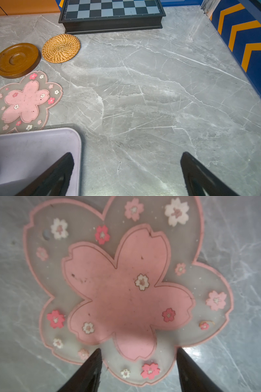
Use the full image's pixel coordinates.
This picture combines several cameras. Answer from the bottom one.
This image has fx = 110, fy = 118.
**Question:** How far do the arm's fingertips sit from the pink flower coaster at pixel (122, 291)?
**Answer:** 5.5 centimeters

